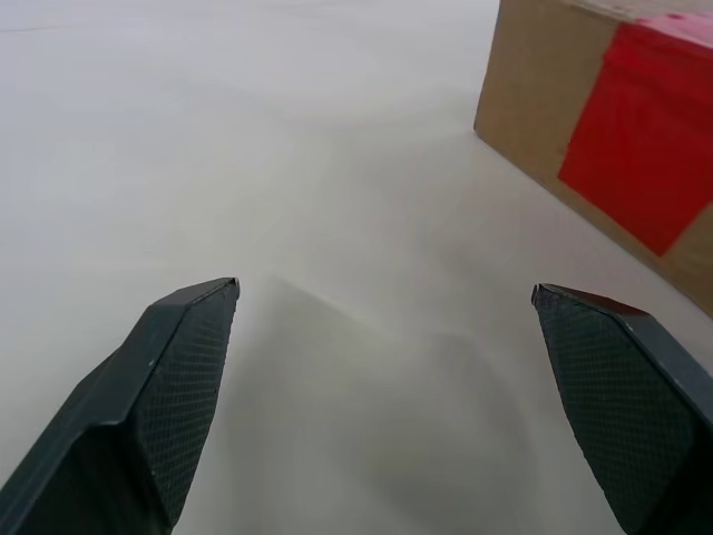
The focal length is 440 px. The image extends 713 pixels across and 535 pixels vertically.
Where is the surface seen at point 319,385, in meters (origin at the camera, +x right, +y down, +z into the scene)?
(-0.009, 0.027, 0.101)

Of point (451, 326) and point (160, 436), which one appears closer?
point (160, 436)

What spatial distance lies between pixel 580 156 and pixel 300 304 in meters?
0.10

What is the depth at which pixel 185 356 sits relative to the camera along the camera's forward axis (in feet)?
0.24

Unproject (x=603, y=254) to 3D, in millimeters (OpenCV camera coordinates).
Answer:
(78, -5, 138)

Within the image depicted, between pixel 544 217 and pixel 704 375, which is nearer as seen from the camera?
pixel 704 375

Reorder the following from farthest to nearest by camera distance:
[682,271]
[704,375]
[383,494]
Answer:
[682,271]
[383,494]
[704,375]

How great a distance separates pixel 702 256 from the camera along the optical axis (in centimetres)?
12.1

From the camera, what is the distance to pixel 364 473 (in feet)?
0.29

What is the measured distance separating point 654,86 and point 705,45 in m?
0.01

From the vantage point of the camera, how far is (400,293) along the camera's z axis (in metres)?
0.12

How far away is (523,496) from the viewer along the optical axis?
8.4 centimetres

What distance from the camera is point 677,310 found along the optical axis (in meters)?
0.12

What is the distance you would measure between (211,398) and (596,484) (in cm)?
7.9

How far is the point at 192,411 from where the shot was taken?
0.07 meters

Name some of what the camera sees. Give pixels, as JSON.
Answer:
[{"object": "red tape", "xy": [641, 134]}, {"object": "box", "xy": [602, 134]}]

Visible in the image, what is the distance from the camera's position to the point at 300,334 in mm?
110
